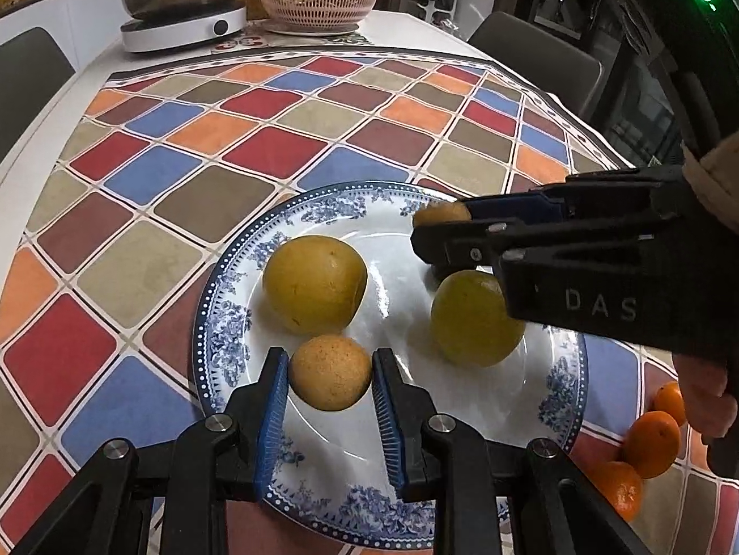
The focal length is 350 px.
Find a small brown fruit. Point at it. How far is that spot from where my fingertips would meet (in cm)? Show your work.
Where the fingertips would meet: pixel (329, 360), depth ~ 13.1 cm
Small brown fruit: pixel (331, 379), depth ~ 10.3 cm
Ahead = object depth - fingertip depth = 10.3 - 13.1 = -2.8 cm
Right of the fingertips ~ 0.1 cm
Down from the fingertips ~ -0.1 cm
Total distance = sqrt(ahead**2 + right**2 + down**2) = sqrt((-2.8)**2 + 0.1**2 + (-0.1)**2) = 2.8 cm
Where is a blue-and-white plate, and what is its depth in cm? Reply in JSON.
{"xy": [221, 333], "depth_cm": 16.1}
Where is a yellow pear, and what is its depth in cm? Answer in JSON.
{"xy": [314, 282], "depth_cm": 14.6}
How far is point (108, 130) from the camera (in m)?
0.30
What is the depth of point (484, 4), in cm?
133.5
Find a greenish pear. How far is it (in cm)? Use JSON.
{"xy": [473, 319], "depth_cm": 14.2}
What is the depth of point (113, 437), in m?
0.13
